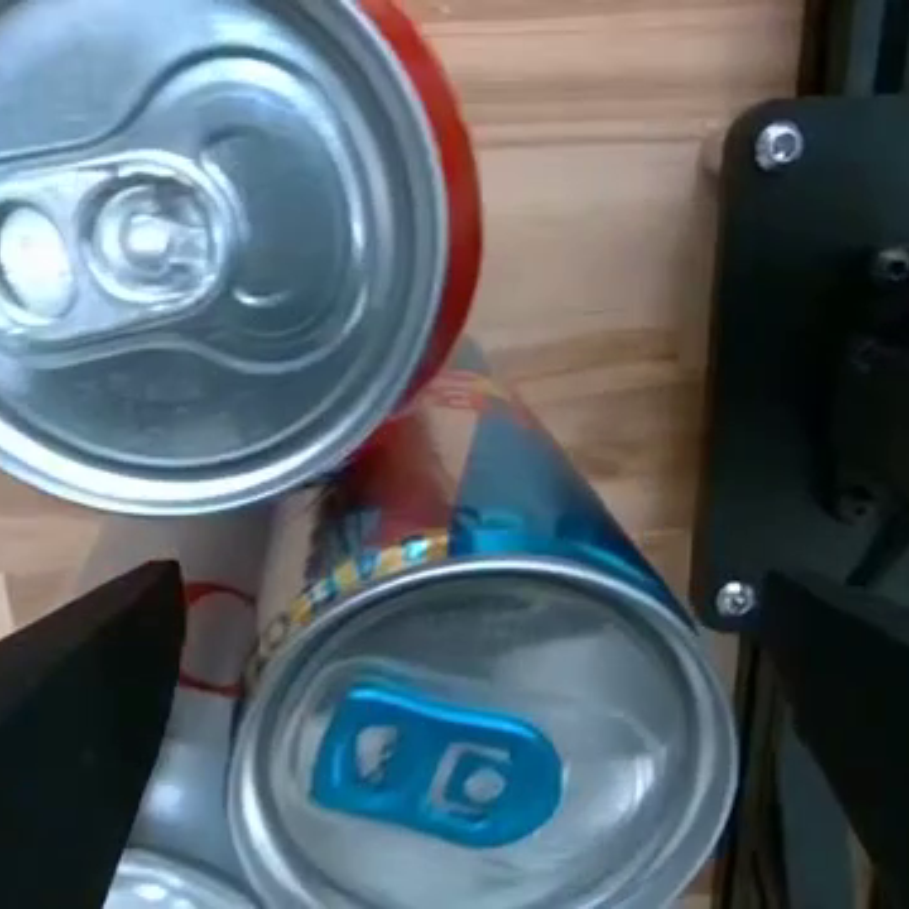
Input: Should someone behind the camera, looking the same way, grab the red can seen at x=162, y=241 with their left or right hand if they want to reach across their body?
Output: right
Input: To move the red can seen at x=162, y=241 farther from the middle of the picture, which way would it have to go, right or left?
Output: left
Input: If you swept your eyes up from the bottom edge of the picture, which of the blue-tab can seen at x=465, y=736 or the red can seen at x=162, y=241 would you come to first?
Output: the blue-tab can
